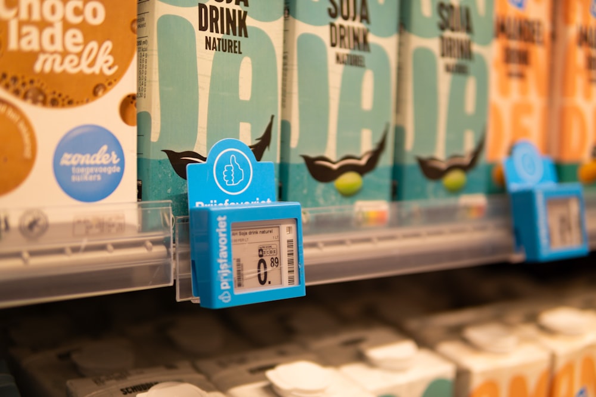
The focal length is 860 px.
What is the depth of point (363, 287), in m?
0.779
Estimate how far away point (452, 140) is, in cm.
62.9
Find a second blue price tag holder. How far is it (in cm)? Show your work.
Pixel: (544, 208)
Opposite edges: (517, 143), (565, 258)
Span in pixels = sqrt((565 - 517)^2 + (258 - 143)^2) = 125 px
True span: about 9.1 cm
Distance = focal length * true span / span in pixels = 860 * 9.1 / 125 = 62.6 cm
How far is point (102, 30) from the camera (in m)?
0.480
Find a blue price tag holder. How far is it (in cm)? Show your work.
Pixel: (241, 231)
Opposite edges: (221, 141), (258, 302)
Span in pixels = sqrt((258 - 221)^2 + (302 - 141)^2) = 165 px
True span: about 9.5 cm
Distance = focal length * true span / span in pixels = 860 * 9.5 / 165 = 49.5 cm
